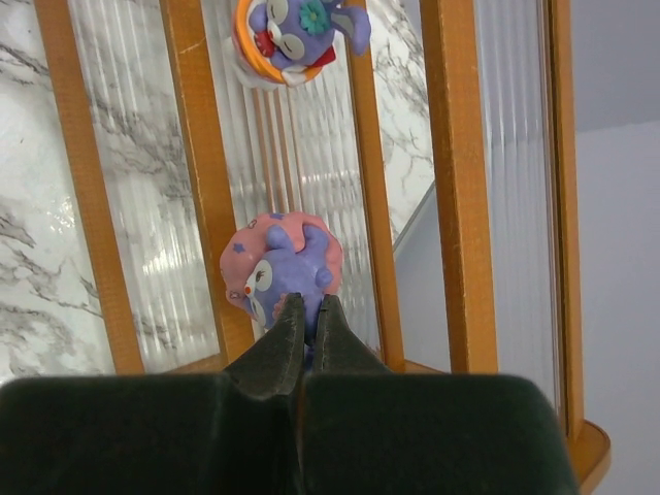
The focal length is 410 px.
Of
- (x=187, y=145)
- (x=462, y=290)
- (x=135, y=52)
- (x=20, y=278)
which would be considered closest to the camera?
(x=462, y=290)

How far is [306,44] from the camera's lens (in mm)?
186

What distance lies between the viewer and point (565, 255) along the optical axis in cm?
19.9

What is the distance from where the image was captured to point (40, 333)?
309 mm

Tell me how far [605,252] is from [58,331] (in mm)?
509

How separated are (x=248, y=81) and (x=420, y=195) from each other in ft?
1.251

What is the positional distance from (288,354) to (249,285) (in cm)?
8.4

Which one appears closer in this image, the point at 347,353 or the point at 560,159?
the point at 347,353

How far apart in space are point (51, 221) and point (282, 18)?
24.8 centimetres

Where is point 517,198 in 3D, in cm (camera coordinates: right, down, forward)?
(8.2, -2.3, 17.9)

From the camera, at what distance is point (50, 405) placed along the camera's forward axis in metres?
0.033

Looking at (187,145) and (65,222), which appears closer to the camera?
(187,145)

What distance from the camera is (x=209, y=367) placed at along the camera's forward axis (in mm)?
375

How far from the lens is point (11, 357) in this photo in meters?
0.299

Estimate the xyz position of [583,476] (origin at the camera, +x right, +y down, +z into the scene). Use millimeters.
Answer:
(120, 109, 191)

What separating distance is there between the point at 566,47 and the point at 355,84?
139 millimetres

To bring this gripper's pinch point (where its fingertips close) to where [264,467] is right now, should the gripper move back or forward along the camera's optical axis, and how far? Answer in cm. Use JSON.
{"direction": "back", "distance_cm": 9.2}

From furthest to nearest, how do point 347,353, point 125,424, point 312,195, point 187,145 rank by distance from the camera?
point 312,195, point 187,145, point 347,353, point 125,424

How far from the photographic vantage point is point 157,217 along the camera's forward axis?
35.8cm

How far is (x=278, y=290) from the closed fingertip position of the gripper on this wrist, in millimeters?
17

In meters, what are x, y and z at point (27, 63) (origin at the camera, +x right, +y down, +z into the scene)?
(-0.226, -0.138, 0.297)

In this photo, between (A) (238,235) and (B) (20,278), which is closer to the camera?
(A) (238,235)

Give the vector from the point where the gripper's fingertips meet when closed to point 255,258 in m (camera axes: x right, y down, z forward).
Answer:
(-0.028, -0.016, 0.028)

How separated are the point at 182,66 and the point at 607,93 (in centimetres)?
51.1

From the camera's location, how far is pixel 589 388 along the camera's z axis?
33.4 centimetres

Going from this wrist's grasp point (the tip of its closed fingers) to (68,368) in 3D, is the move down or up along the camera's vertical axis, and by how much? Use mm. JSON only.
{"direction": "down", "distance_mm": 76}

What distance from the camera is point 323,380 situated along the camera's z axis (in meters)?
0.034
